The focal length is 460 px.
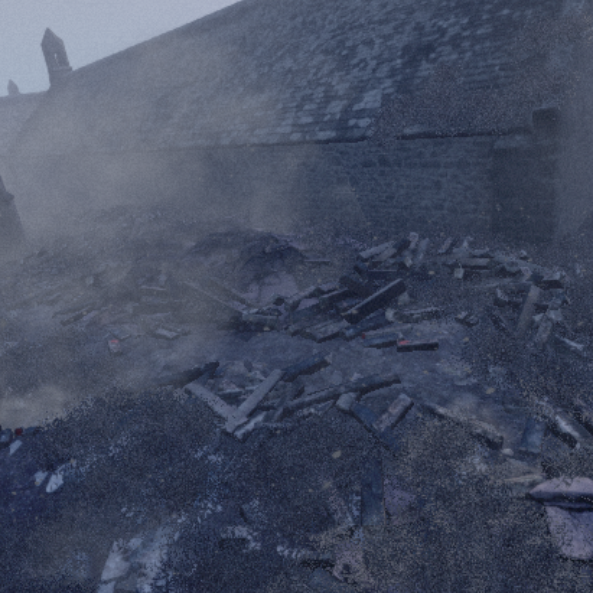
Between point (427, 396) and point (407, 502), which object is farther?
point (427, 396)

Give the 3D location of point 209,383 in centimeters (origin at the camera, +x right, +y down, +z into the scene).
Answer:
(-143, 137, 770)

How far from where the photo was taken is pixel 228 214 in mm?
18757

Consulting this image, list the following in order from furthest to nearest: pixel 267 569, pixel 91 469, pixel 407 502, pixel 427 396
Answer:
pixel 427 396
pixel 91 469
pixel 407 502
pixel 267 569

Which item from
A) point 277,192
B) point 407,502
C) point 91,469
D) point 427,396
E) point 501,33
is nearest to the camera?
point 407,502

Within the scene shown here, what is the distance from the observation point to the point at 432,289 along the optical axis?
9688 mm

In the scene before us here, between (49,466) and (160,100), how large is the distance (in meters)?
20.8

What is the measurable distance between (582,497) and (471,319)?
12.9 feet

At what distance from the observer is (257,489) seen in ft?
18.6

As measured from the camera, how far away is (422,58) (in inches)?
492

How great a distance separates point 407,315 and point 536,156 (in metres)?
4.58

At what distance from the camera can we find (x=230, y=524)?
5.47 m

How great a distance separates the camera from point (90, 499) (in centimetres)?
569

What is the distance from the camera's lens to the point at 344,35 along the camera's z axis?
15118mm

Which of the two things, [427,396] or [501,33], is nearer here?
[427,396]

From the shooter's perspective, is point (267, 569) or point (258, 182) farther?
point (258, 182)

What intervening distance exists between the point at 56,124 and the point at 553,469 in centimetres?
3766

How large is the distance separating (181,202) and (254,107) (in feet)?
21.2

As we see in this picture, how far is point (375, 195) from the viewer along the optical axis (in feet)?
44.1

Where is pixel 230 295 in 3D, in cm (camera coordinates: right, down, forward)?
(-150, -8, 1031)

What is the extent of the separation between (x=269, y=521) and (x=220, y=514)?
790 mm

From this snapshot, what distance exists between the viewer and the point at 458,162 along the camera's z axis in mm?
11369

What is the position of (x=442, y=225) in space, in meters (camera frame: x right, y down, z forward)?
(3.85, -1.95, 12.44)
